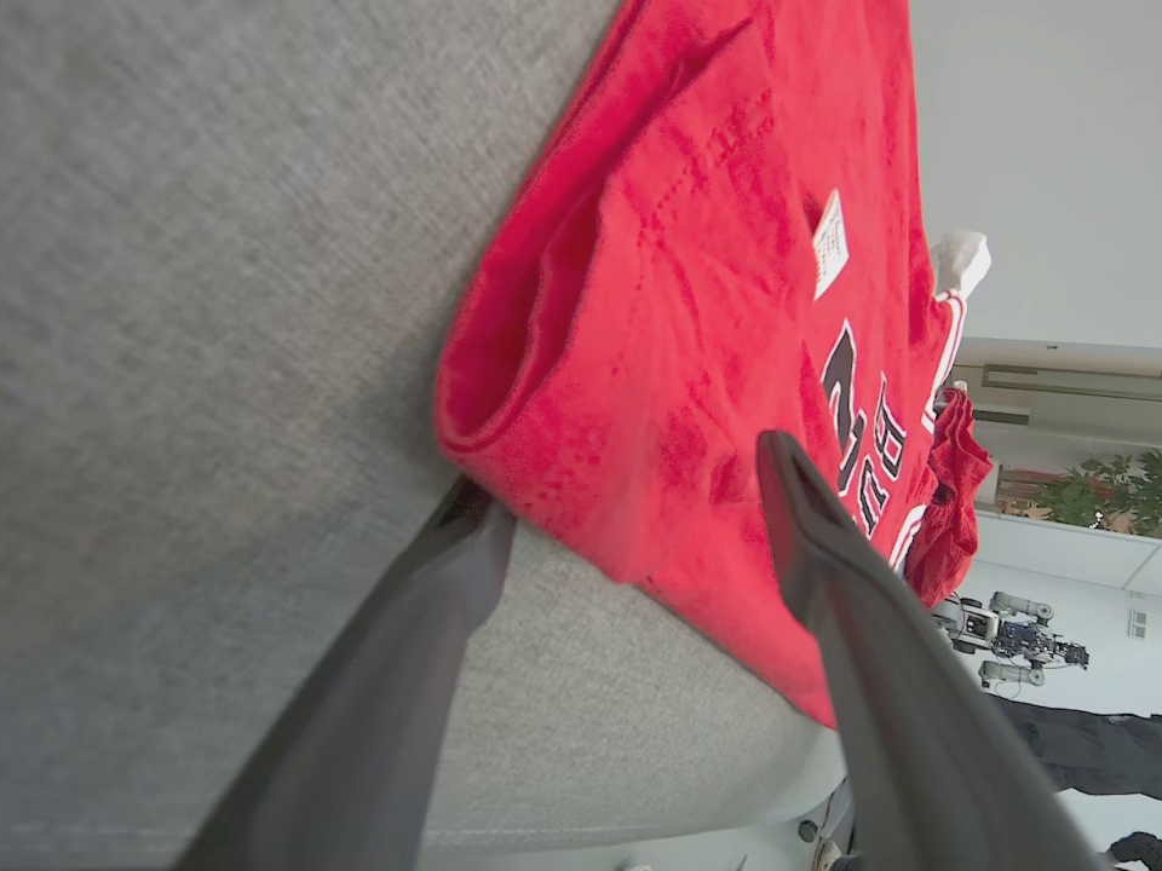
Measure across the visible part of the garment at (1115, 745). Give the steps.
Actual size ≈ 19.6 cm
Endpoints: (1112, 793), (1118, 715)
Size in the image = √((1118 − 1112)² + (793 − 715)²) = 78 px
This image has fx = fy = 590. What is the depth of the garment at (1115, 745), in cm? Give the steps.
Distance from the camera = focal length × actual size / size in the image = 590 × 19.6 / 78 = 148.3 cm
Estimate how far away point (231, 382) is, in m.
0.07
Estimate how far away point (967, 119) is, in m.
0.66
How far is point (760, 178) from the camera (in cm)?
12.0
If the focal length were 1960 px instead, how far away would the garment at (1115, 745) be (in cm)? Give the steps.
Distance from the camera = focal length × actual size / size in the image = 1960 × 19.6 / 78 = 492.5 cm
